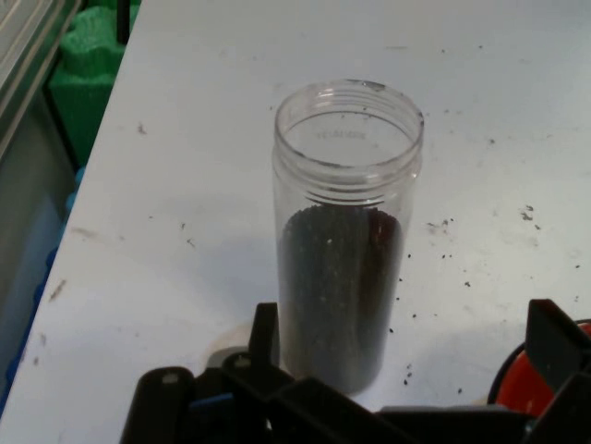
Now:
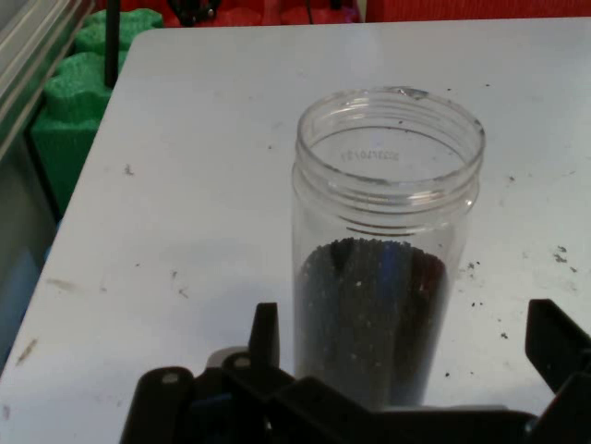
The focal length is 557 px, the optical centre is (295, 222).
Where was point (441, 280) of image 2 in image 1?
[395, 239]
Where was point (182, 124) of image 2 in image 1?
[190, 84]
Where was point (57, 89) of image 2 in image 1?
[73, 44]
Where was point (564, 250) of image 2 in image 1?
[531, 209]
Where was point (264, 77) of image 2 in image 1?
[268, 37]
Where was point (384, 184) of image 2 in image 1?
[341, 168]
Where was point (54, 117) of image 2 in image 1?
[71, 71]
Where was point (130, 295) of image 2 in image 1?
[144, 243]
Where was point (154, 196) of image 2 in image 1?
[165, 154]
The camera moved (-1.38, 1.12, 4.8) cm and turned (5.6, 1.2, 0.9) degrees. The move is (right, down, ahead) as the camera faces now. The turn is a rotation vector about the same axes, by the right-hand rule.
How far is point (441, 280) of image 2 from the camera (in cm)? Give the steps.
Same point in image 1: (395, 239)
Lens distortion: small
Without the rotation = (395, 239) rotated by (-5.6, -1.2, -0.9) degrees = (384, 292)
Parallax in x = 384 - 441 = -57 px
Pixels from centre = 384 - 295 = 89 px
Depth = (focal length · move right - pixels from centre · move ahead) / parallax = (557 · (-1.38) - 89 · 4.8) / (-57) = (-768.66 - 427.2) / (-57) = -1195.86 / (-57) = 21.0 cm
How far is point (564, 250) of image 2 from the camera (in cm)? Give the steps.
Same point in image 1: (531, 209)
Lens distortion: small
Without the rotation = (531, 209) rotated by (-5.6, -1.2, -0.9) degrees = (518, 260)
Parallax in x = 518 - 564 = -46 px
Pixels from centre = 518 - 295 = 223 px
Depth = (focal length · move right - pixels from centre · move ahead) / parallax = (557 · (-1.38) - 223 · 4.8) / (-46) = (-768.66 - 1070.4) / (-46) = -1839.06 / (-46) = 40.0 cm
